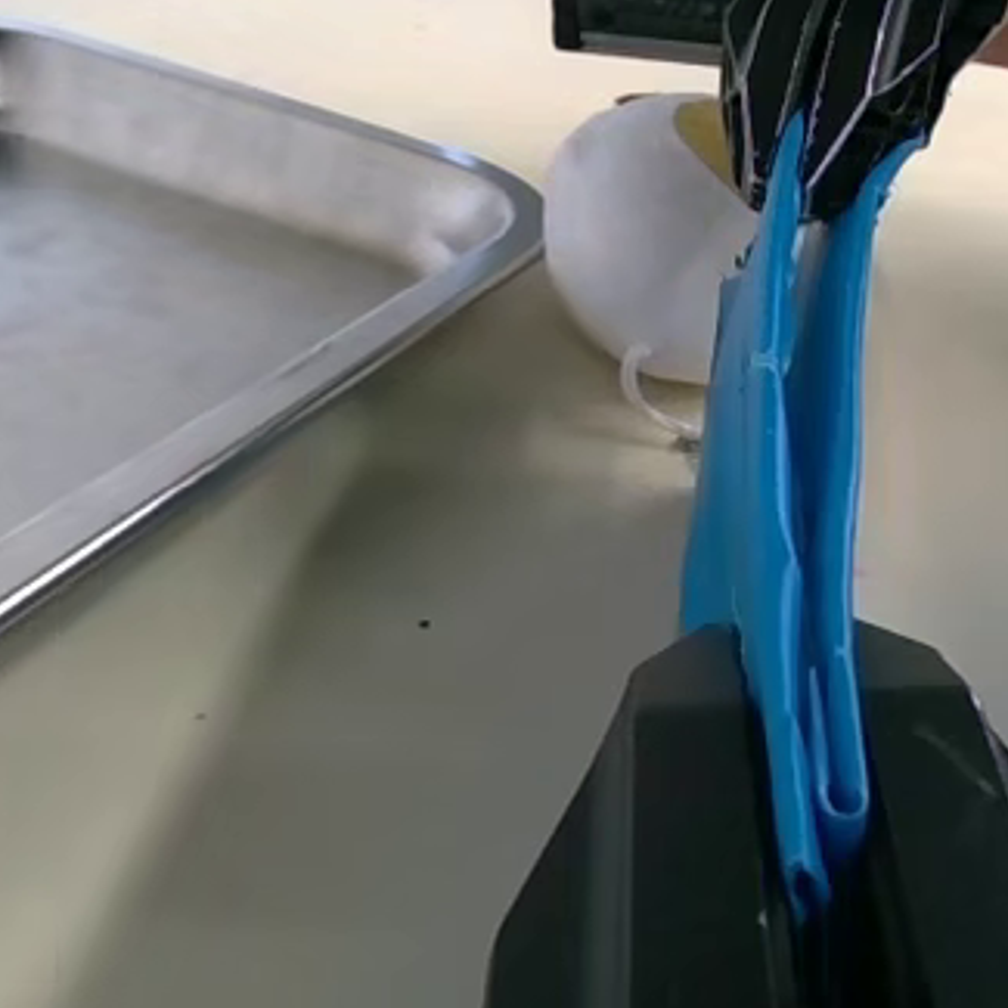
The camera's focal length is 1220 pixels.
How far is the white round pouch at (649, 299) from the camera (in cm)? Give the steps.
Physical span ≈ 7.0 cm
Edge pixels: (649, 94), (649, 417)
Apparent span = 417 - 94 = 323 px
Distance = focal length × physical span / apparent span = 1220 × 7.0 / 323 = 26.4 cm
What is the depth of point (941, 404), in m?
0.30
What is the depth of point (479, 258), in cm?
27.4
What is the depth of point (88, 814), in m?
0.15
